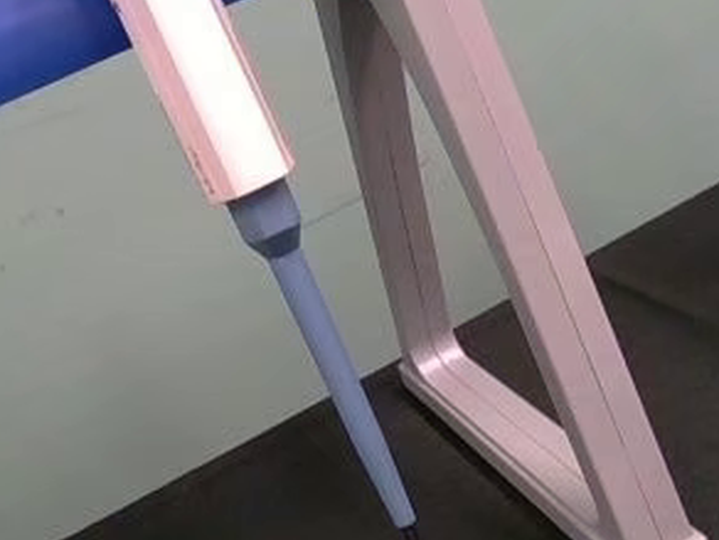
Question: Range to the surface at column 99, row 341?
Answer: about 67.3 cm

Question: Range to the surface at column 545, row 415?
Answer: about 35.8 cm

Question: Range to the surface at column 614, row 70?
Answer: about 79.2 cm

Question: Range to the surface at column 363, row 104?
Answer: about 32.8 cm

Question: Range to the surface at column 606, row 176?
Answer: about 81.2 cm

